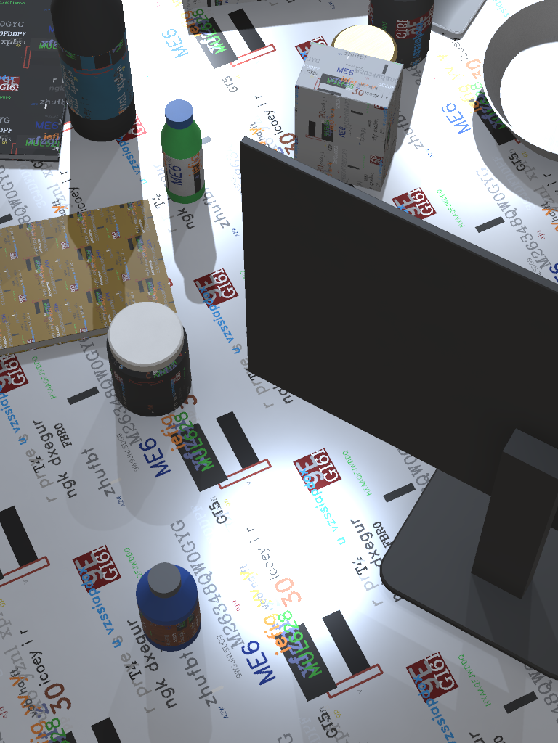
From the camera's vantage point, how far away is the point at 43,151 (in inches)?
74.02

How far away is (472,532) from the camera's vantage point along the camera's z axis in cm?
165.5

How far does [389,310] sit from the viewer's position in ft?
4.486

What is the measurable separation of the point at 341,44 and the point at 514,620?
0.658 meters

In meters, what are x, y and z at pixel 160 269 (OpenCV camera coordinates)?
(-0.128, -0.110, 1.800)

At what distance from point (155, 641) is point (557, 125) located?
2.506 ft

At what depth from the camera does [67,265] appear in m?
1.803

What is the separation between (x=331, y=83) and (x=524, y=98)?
0.288 meters

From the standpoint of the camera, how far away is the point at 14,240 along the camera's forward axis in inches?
71.61

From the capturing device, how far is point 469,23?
1.980 meters

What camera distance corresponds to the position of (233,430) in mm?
1723

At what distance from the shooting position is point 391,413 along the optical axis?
1.514 m

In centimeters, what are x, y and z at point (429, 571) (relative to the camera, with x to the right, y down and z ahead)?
(14.7, 19.7, 163.6)

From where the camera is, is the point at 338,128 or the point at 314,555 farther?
the point at 338,128

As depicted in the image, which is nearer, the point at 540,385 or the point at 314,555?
the point at 540,385

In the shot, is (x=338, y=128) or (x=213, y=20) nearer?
(x=338, y=128)

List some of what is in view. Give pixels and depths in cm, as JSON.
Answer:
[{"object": "jar", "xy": [149, 359], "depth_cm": 163.8}, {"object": "bottle", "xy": [182, 153], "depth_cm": 177.8}]

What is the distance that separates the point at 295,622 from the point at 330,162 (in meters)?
0.531
